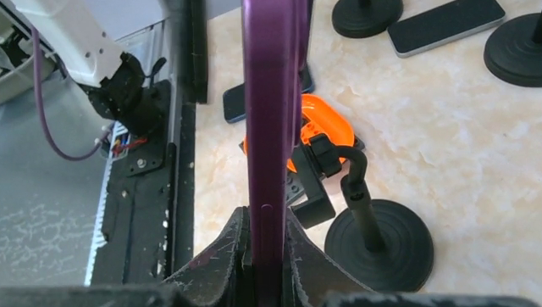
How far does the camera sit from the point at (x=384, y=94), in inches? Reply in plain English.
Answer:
Looking through the camera, the point at (x=384, y=94) is about 19.6 in away.
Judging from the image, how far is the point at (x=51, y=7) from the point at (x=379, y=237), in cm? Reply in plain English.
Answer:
As the crow flies, the point at (x=51, y=7) to the point at (x=379, y=237) is 43.1 cm.
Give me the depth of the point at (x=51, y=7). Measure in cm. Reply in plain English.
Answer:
In camera coordinates, the point at (x=51, y=7) has a depth of 41.1 cm.
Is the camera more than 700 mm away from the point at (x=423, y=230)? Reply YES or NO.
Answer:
NO
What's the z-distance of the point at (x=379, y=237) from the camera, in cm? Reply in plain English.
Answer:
In camera coordinates, the point at (x=379, y=237) has a depth of 35.9 cm.
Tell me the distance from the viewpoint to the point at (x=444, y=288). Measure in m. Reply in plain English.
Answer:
The range from the camera to the point at (x=444, y=288) is 0.347 m.
